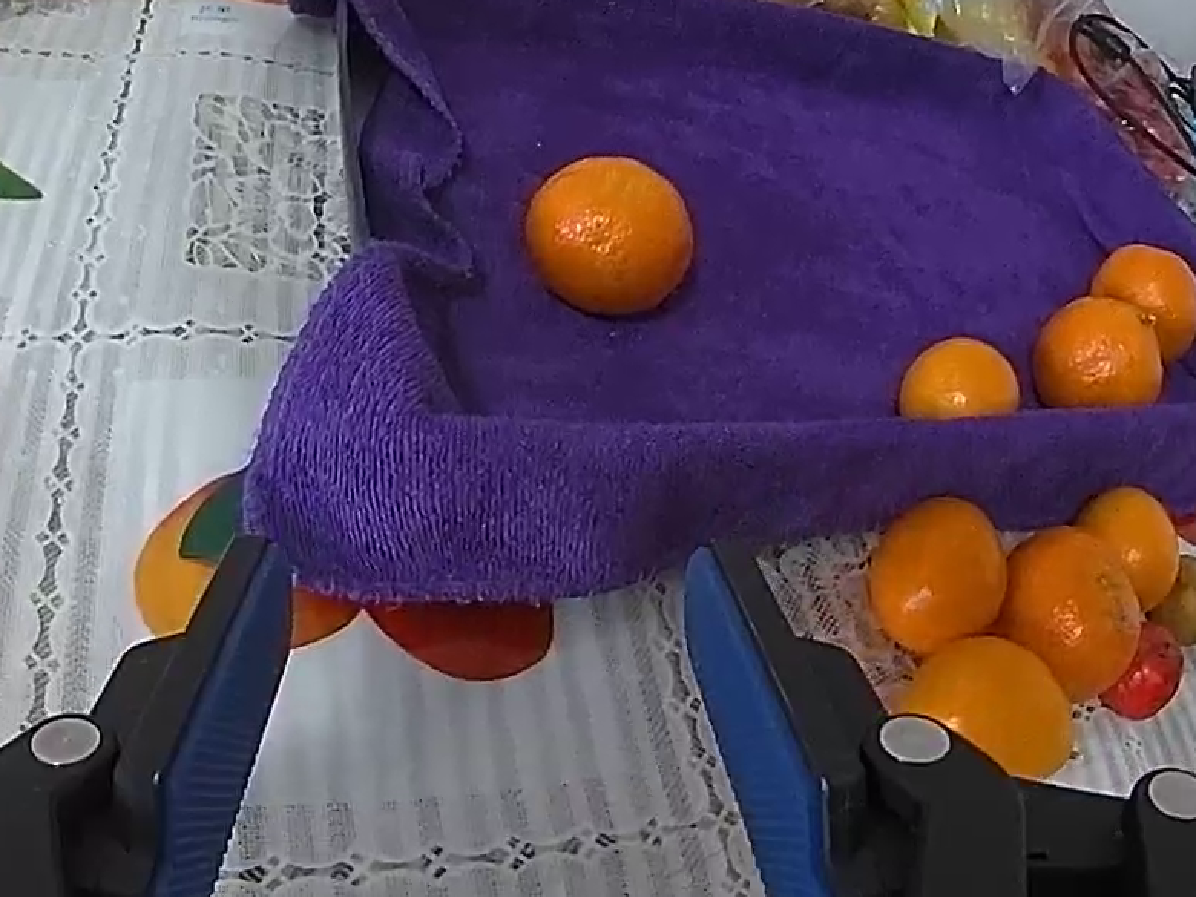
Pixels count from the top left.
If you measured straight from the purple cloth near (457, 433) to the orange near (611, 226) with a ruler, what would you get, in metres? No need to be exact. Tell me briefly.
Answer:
Looks like 0.08 m.
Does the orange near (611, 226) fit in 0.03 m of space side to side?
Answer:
no
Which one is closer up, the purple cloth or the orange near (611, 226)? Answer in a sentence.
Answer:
The closer one is the purple cloth.
